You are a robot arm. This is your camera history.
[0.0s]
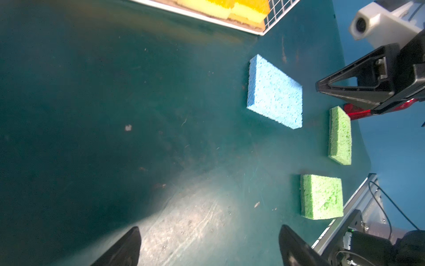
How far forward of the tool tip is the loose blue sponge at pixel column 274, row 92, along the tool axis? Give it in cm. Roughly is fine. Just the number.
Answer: 18
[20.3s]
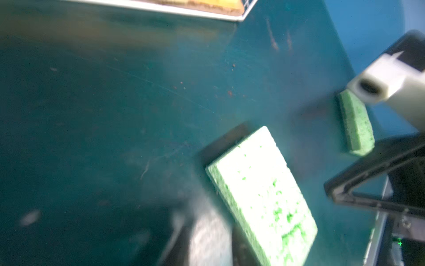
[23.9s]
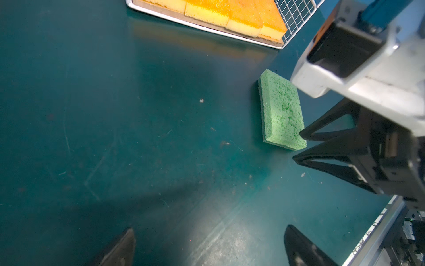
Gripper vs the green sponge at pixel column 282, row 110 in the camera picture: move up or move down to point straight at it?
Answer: up
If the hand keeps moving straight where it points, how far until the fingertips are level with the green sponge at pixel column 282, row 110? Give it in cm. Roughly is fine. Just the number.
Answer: 16
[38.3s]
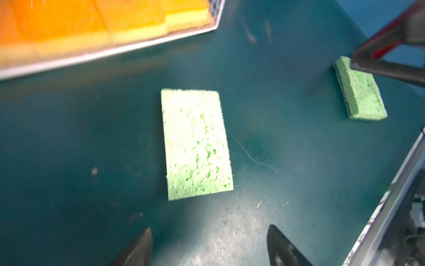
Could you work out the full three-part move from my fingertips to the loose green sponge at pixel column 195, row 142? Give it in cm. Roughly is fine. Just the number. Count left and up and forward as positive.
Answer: [1, 2, 9]
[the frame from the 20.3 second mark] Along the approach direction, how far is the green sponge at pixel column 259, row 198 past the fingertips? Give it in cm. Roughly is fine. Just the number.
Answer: 3
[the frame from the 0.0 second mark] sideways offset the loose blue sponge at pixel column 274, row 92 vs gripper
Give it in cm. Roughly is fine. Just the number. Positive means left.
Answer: -11
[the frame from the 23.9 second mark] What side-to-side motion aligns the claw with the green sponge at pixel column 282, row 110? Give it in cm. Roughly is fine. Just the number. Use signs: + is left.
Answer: -11
